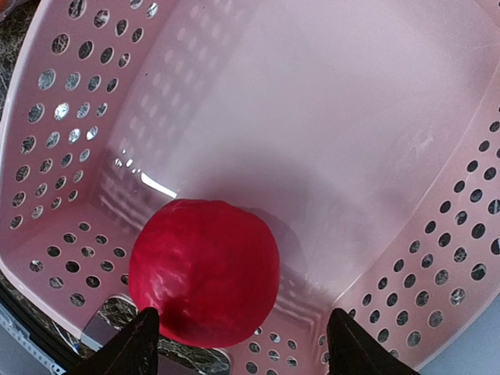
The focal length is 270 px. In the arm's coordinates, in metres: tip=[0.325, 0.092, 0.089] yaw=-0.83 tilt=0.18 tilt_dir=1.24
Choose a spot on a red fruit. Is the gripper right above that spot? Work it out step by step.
Red fruit: at (205, 258)
Going straight down, the gripper lands at: (246, 304)
Error right in the image ≈ -0.016 m
Error up in the image ≈ 0.021 m
Image right, in the arm's axes = (cos(yaw), sin(yaw)) = (cos(-0.83), sin(-0.83)) = (0.675, -0.738)
Image up, in the arm's axes = (-sin(yaw), cos(yaw)) = (0.738, 0.675)
Move = error right * image right + error up * image up = -0.016 * (0.675, -0.738) + 0.021 * (0.738, 0.675) = (0.005, 0.026) m
Goal = tip + move = (0.325, 0.092) + (0.005, 0.026) = (0.330, 0.118) m
Distance to move = sqrt(0.005^2 + 0.026^2) = 0.026 m
Lined up (within 0.02 m)? 0.026 >= 0.02, so no
